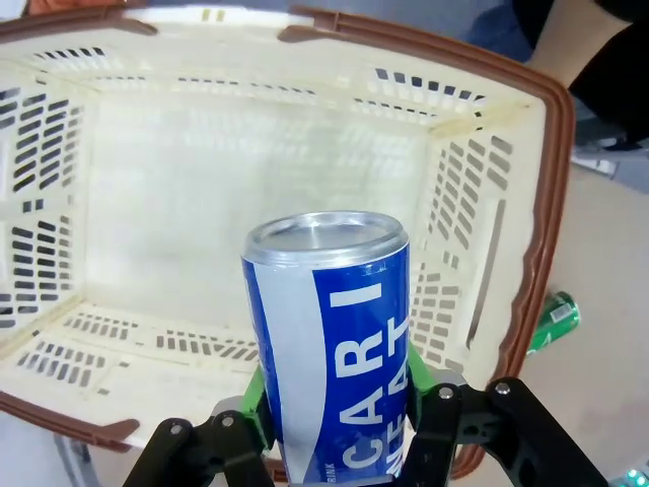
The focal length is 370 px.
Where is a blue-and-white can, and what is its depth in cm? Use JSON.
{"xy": [329, 335], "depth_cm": 9.4}
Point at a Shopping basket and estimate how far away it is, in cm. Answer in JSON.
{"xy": [553, 203], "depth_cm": 17.3}
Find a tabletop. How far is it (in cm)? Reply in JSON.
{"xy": [608, 294], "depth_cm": 41.8}
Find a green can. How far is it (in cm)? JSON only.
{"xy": [553, 320], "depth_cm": 36.3}
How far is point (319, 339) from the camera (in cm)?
9.5
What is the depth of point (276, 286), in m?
0.095
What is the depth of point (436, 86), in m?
0.207
